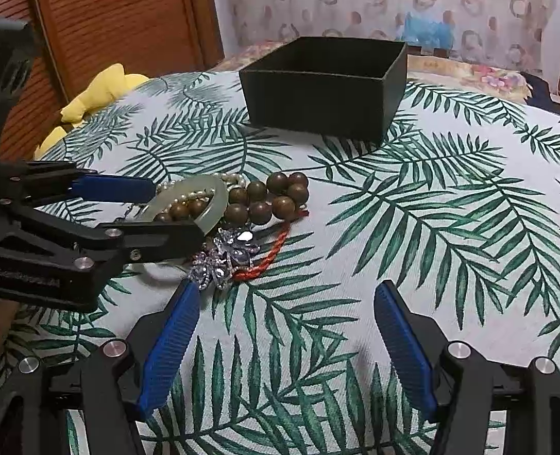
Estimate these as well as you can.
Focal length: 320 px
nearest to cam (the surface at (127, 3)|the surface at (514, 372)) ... the surface at (514, 372)
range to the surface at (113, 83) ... 25.7 inches
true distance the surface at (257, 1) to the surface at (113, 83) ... 69.4 inches
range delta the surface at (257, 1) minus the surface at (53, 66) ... 45.1 inches
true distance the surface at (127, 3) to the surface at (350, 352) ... 50.6 inches
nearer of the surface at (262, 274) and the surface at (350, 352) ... the surface at (350, 352)
